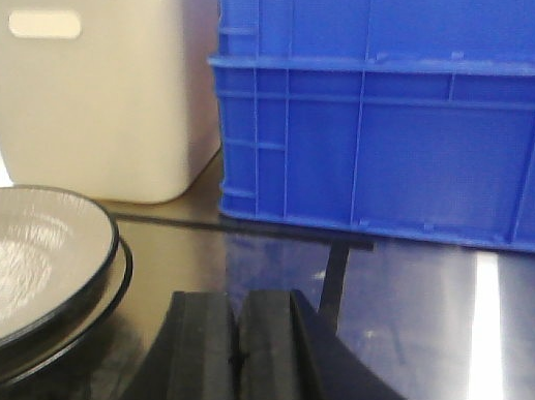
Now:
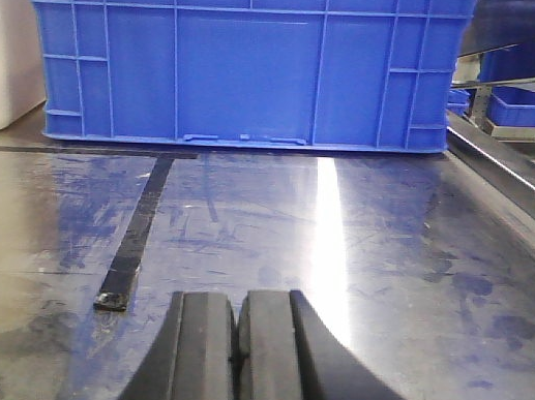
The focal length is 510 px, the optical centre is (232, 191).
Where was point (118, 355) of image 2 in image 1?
out of view
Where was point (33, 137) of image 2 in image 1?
[208, 211]
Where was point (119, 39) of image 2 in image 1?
[299, 128]
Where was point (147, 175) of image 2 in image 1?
[323, 278]
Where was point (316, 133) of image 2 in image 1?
[517, 231]
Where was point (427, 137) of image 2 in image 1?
out of view
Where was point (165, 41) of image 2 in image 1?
[347, 131]
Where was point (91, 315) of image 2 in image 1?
out of view
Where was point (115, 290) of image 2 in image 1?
out of view
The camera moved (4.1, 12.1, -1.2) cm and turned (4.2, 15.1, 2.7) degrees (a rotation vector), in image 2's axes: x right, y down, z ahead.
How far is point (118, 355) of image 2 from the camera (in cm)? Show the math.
Same point in image 1: out of view, so can't triangulate
Estimated depth: about 24.2 cm
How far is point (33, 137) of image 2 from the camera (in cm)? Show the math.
Same point in image 1: (208, 211)
Lens distortion: small
Without the rotation = (208, 211) rotated by (-4.2, -15.1, -2.7) degrees = (70, 255)
Parallax in y = 255 - 137 = 118 px
Pixels from centre = 255 - 191 = 64 px
Depth = (focal length * move down - pixels from centre * move ahead) / parallax = (510 * 12.1 - 64 * (-1.2)) / 118 = (6171 - (-76.8)) / 118 = 6247.8 / 118 = 52.9 cm
